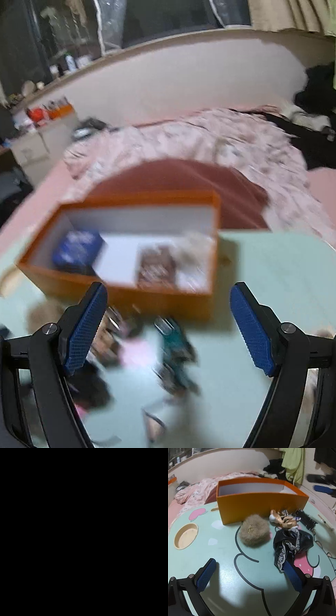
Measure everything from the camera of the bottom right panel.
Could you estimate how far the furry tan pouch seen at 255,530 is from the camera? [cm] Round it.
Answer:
12 cm.
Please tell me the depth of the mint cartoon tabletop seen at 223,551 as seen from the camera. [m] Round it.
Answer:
0.13 m.
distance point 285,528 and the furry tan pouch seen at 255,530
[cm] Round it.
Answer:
8 cm.
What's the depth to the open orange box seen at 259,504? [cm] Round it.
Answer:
15 cm.
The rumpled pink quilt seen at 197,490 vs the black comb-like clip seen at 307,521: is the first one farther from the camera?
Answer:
Yep.
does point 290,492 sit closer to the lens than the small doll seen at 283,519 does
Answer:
Nope.
